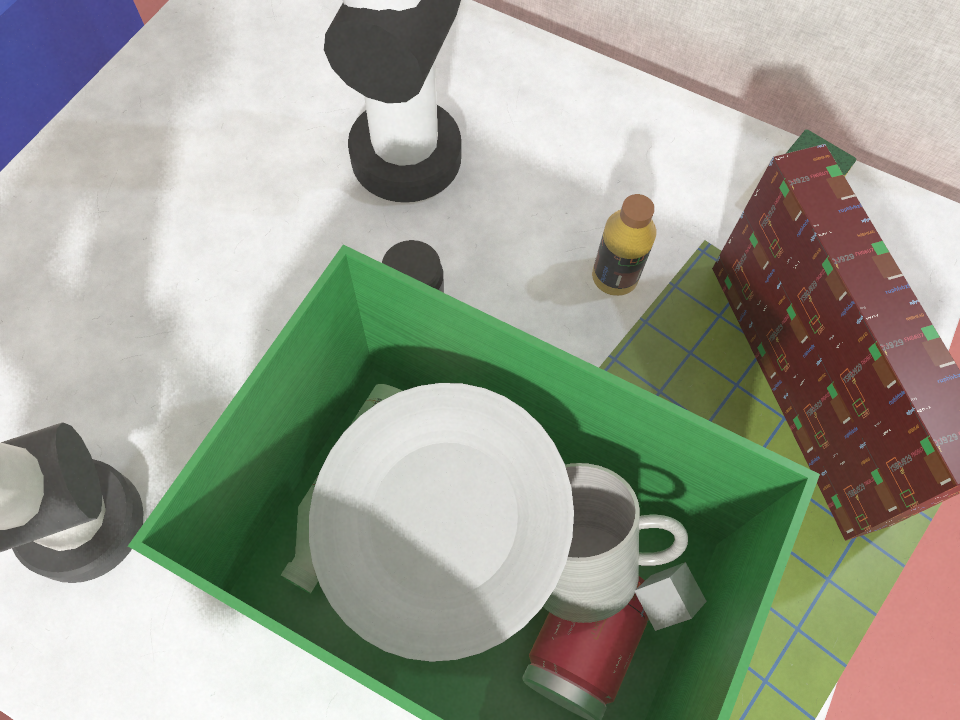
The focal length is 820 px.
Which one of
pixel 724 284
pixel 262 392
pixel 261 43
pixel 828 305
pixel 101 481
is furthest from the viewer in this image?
pixel 261 43

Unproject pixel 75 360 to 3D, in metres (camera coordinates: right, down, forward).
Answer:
(-0.405, 0.001, 0.819)

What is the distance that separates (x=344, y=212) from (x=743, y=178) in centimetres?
45.2

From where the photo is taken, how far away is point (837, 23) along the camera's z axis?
880 millimetres

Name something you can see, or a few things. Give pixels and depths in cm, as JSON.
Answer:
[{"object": "mug", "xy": [598, 533], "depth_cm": 68.8}, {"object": "box", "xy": [843, 345], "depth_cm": 67.9}]

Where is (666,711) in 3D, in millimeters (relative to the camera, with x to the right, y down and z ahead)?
(143, 270, 629)

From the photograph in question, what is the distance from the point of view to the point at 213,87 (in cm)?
96.8

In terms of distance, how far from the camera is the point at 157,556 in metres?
0.52

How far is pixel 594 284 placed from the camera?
34.19 inches

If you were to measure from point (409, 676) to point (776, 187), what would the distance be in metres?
0.53

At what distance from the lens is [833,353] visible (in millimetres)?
696

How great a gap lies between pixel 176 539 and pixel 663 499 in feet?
1.32

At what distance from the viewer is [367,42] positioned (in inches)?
27.99

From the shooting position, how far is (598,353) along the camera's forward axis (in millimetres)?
835

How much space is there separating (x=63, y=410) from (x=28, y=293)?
14.4 centimetres

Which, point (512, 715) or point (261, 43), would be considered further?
point (261, 43)

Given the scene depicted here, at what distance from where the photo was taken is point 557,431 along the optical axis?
28.03 inches

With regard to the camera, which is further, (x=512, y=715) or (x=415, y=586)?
(x=512, y=715)
